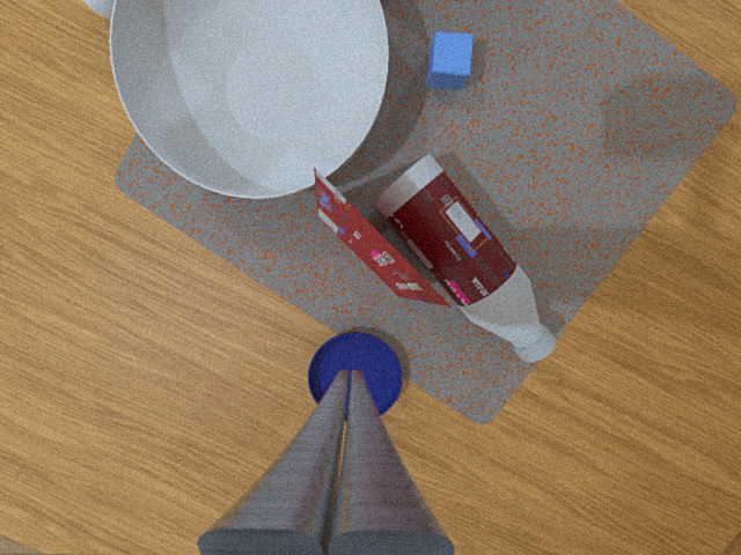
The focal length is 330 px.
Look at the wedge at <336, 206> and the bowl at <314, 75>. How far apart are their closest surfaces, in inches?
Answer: 0.2
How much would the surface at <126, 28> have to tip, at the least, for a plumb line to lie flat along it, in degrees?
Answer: 8
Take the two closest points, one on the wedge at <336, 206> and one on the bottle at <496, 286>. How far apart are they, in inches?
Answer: 0.3
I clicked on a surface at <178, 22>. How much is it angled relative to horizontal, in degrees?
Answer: 41
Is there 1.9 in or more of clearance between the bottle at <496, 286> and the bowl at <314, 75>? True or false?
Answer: False
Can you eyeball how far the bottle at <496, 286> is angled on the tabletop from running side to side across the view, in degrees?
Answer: 50
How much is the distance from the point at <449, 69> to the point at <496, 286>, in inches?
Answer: 6.1
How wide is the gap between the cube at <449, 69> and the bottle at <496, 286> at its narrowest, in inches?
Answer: 2.2
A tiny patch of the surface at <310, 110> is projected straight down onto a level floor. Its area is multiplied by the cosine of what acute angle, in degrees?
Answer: 0
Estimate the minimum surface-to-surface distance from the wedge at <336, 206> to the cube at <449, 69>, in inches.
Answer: 4.2
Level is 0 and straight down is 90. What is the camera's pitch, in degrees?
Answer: 82
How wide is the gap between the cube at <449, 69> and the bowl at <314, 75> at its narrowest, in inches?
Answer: 1.4
